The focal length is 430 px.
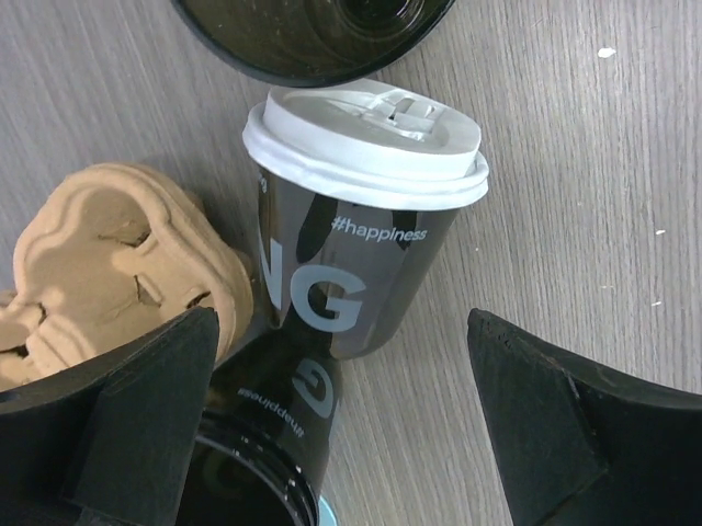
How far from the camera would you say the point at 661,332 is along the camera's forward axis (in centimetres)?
20.3

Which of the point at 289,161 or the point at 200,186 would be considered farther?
the point at 200,186

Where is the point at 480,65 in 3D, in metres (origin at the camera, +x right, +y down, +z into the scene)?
(0.055, -0.086, 0.183)

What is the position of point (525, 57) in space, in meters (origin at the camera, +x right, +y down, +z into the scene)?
(0.073, -0.087, 0.178)

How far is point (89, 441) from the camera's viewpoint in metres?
0.075

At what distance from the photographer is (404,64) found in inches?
7.51

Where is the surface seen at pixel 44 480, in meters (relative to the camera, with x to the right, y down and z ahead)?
(-0.047, 0.033, 0.065)

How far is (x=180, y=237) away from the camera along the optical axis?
17.9 cm

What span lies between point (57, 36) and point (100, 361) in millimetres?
219

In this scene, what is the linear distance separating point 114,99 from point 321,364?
18.2 centimetres

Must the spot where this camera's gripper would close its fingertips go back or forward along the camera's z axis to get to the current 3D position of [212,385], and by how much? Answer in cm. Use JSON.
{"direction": "forward", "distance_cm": 3.6}

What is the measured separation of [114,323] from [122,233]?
0.156 ft

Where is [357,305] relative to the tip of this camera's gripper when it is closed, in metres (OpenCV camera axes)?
(0.005, -0.003, 0.012)

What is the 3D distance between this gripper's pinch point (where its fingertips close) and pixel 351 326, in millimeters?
20

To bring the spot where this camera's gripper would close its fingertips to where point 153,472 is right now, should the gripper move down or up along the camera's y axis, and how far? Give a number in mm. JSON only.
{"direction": "down", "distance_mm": 30}

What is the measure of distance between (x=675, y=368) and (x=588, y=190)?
10.0 centimetres

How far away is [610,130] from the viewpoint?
0.590 feet

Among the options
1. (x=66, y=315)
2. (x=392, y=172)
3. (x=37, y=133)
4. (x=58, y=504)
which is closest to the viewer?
(x=58, y=504)

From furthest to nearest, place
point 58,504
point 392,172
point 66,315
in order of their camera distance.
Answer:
1. point 66,315
2. point 392,172
3. point 58,504

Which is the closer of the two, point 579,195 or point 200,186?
point 579,195

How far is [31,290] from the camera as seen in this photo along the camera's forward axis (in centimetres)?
21.0

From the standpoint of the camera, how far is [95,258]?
0.227 meters

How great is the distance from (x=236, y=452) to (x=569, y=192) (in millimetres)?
175

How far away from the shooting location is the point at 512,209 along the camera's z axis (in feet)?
0.658

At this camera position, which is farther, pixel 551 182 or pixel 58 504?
pixel 551 182

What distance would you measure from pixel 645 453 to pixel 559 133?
6.17 inches

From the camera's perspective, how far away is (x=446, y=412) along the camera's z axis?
0.247 meters
